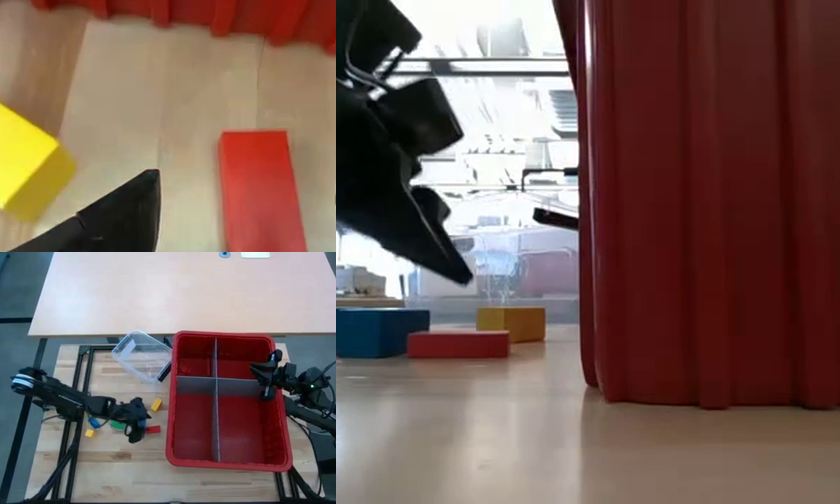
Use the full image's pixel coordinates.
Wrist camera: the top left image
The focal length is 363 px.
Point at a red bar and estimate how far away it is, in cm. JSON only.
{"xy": [260, 202], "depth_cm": 14.8}
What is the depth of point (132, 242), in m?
0.076
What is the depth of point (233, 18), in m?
0.189
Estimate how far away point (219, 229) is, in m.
0.155
